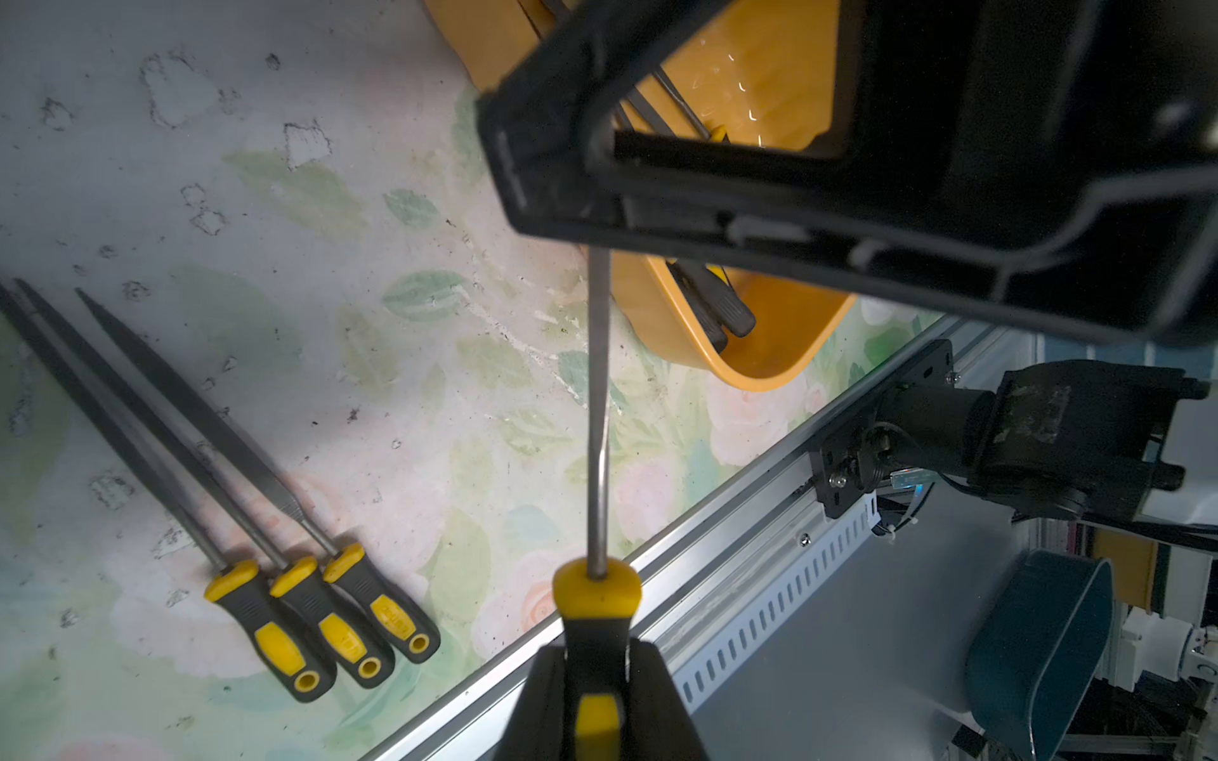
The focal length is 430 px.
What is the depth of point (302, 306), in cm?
16.2
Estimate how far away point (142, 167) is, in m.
0.14
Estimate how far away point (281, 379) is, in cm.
16.2
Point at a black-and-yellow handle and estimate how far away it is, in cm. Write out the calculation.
Pixel: (289, 651)
Edges: (224, 573), (327, 689)
Size in pixels = √((327 - 224)² + (689 - 573)²) = 155 px
True size ≈ 6.0 cm
Depth = focal length · true size / size in pixels = 430 · 6.0 / 155 = 16.6 cm
